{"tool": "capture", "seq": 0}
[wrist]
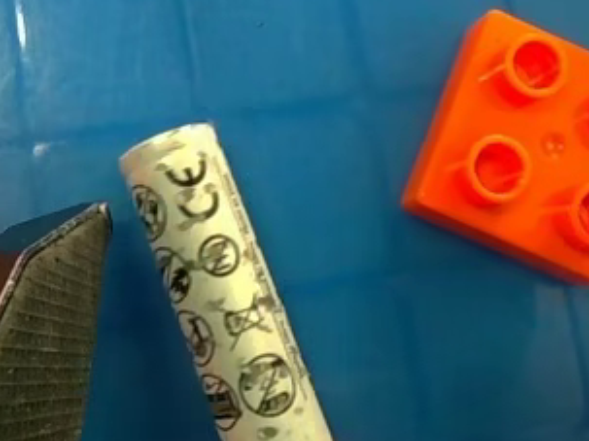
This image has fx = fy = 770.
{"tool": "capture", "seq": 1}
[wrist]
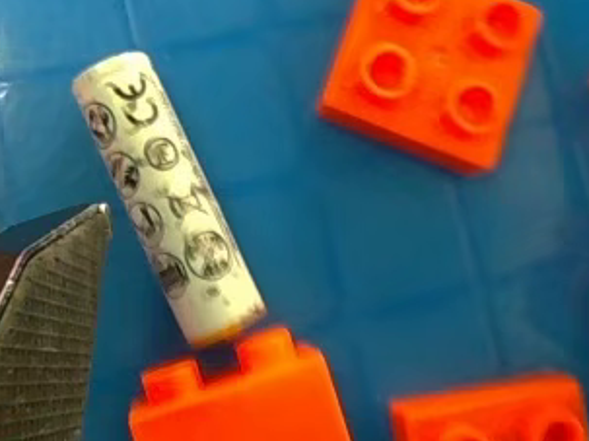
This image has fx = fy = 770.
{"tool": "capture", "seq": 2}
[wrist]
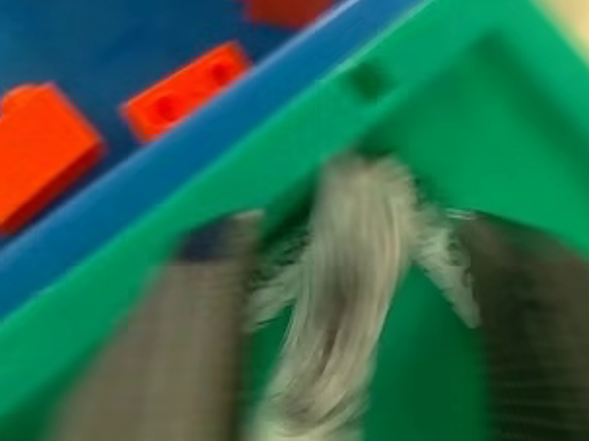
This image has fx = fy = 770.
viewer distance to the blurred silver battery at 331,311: 164 mm
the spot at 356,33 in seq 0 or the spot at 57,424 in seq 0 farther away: the spot at 356,33 in seq 0
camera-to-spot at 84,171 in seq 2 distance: 177 mm
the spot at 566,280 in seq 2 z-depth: 78 mm
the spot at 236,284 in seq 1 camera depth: 127 mm
